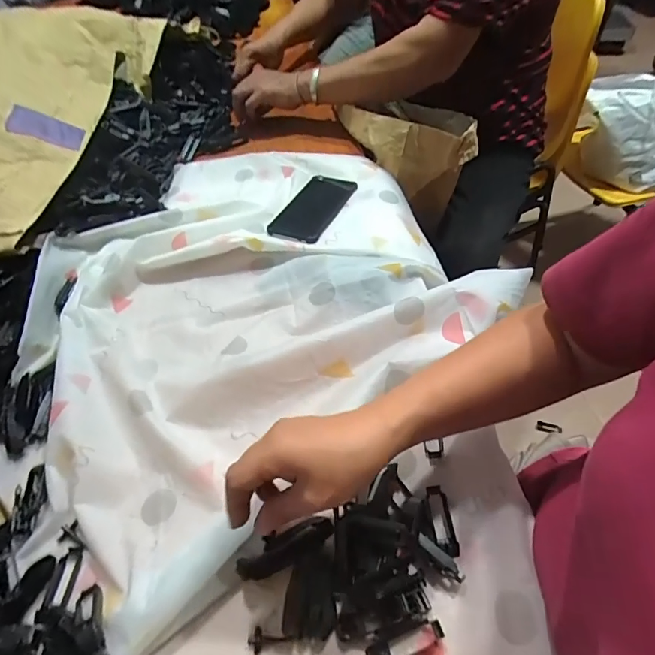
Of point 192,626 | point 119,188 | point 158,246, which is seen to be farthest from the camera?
point 119,188

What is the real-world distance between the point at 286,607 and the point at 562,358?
0.28 metres

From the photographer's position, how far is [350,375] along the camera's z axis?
437 millimetres

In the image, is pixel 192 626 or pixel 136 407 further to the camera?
pixel 136 407

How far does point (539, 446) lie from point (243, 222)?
46.2cm

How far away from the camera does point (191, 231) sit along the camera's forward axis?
1.825 feet

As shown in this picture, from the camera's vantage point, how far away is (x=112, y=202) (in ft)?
1.97

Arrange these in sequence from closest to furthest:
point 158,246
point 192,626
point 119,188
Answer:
point 192,626, point 158,246, point 119,188

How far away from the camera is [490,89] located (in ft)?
2.60

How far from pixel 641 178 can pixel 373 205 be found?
30.65 inches

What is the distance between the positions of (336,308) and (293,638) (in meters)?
0.31

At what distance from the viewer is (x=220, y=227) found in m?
0.57

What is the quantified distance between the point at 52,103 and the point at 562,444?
0.87 metres

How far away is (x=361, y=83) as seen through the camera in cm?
69.5

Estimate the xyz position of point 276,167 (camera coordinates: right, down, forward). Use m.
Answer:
(-0.080, -0.253, 0.670)

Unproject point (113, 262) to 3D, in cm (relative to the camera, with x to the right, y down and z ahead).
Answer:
(-26.6, -8.1, 52.6)

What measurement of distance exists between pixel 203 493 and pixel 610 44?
233.6 centimetres

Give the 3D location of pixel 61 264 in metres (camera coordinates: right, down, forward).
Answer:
(-0.350, -0.083, 0.558)

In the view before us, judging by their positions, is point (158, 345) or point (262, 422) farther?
point (158, 345)

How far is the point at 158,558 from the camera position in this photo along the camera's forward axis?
1.138 feet

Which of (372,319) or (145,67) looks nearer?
(372,319)

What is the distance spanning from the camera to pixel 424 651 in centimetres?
30.3

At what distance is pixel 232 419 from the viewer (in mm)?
427
